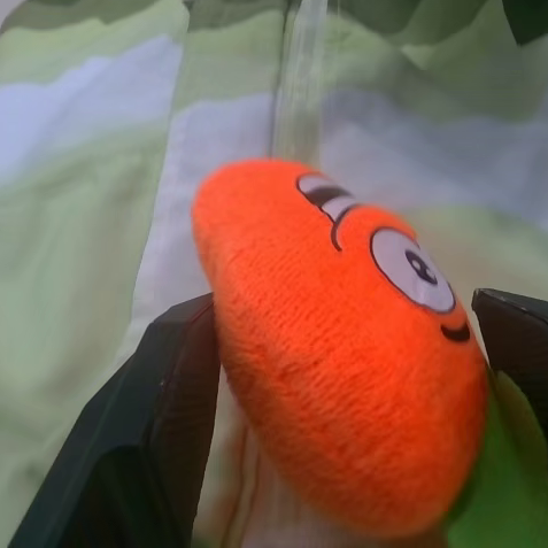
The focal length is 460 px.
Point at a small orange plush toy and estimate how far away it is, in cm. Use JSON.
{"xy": [353, 361], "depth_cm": 7.6}
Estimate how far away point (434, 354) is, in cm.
8.2
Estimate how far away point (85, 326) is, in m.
0.134
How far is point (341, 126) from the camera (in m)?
0.180
